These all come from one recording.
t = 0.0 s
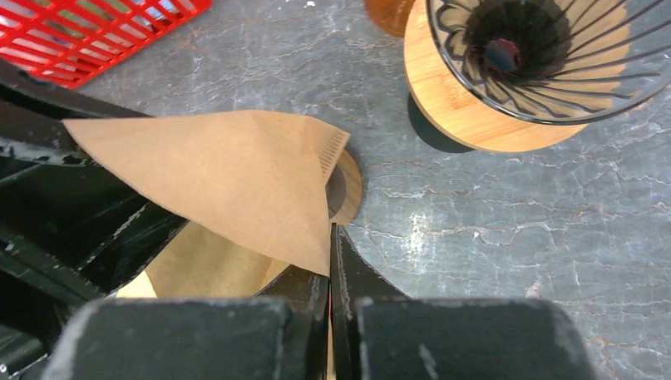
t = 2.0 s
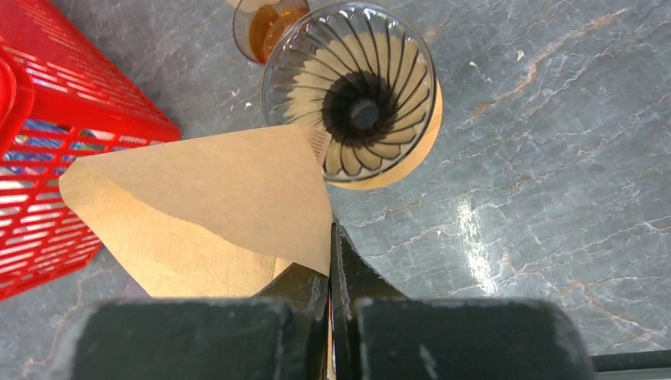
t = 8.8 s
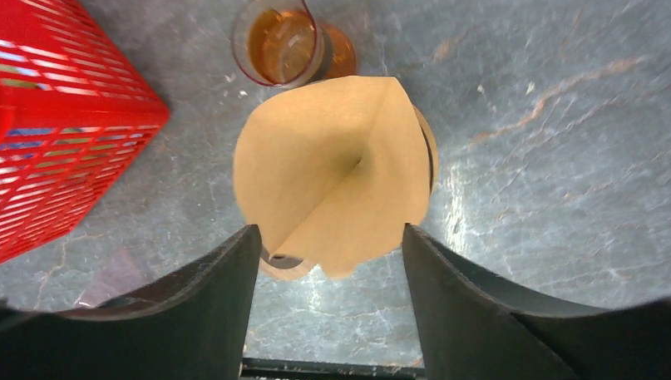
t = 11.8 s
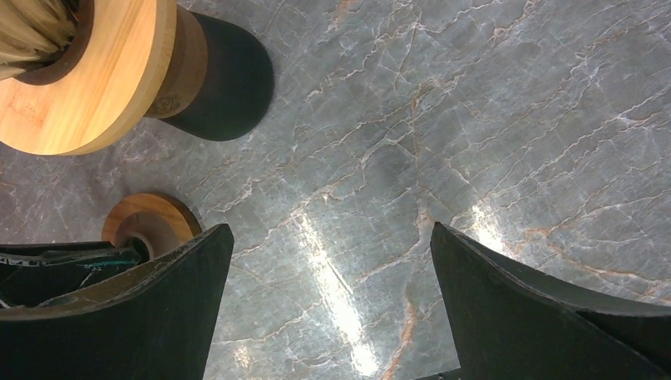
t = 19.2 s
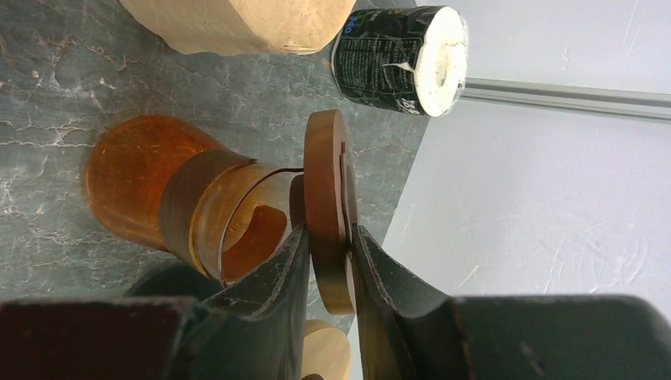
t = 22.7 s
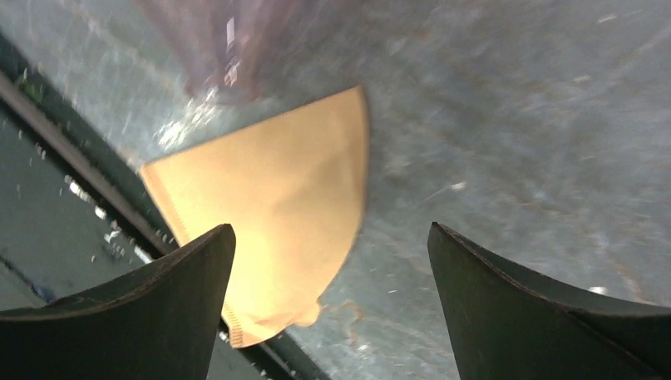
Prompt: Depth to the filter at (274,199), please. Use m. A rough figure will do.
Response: About 0.18 m.

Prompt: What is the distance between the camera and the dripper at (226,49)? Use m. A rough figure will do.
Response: About 0.17 m.

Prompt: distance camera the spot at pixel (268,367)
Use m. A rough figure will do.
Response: About 0.21 m.

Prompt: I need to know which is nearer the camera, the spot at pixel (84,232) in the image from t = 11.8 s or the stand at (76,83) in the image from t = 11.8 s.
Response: The stand at (76,83) in the image from t = 11.8 s.

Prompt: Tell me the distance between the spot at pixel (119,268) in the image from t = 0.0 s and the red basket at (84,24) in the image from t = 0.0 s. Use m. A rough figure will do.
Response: About 0.27 m.

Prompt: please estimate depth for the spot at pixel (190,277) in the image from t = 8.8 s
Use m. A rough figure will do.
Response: About 0.09 m.

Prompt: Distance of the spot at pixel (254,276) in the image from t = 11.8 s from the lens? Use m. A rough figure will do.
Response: About 0.29 m.

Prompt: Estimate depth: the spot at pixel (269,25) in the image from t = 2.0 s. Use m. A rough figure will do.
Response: About 0.33 m.

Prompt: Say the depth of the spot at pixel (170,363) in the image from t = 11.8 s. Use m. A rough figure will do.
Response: About 0.09 m.

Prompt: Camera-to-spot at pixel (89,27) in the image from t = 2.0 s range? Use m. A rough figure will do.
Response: About 0.51 m.

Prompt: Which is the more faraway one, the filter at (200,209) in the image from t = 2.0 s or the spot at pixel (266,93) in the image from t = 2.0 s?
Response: The spot at pixel (266,93) in the image from t = 2.0 s.

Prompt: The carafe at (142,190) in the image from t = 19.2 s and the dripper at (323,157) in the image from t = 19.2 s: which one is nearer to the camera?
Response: The dripper.

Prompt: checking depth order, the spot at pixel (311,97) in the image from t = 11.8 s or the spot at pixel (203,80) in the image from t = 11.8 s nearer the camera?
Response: The spot at pixel (203,80) in the image from t = 11.8 s.

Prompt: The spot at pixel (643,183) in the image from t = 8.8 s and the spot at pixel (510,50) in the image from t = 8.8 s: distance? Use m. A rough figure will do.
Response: About 0.19 m.

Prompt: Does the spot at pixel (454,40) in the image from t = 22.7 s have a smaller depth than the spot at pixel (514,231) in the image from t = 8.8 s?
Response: Yes.

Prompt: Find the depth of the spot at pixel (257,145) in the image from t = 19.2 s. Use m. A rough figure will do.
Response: About 0.32 m.

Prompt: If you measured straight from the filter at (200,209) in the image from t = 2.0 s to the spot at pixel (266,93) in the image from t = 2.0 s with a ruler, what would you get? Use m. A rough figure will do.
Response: About 0.14 m.

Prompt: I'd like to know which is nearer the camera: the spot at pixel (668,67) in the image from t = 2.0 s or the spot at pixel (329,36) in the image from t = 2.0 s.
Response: The spot at pixel (329,36) in the image from t = 2.0 s.

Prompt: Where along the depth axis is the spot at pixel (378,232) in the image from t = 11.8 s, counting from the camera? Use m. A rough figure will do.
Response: About 0.26 m.

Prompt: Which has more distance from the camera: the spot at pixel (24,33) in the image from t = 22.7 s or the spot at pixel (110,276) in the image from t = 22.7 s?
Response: The spot at pixel (110,276) in the image from t = 22.7 s.

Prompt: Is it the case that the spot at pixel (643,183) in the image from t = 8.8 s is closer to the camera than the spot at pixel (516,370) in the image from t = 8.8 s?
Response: No.

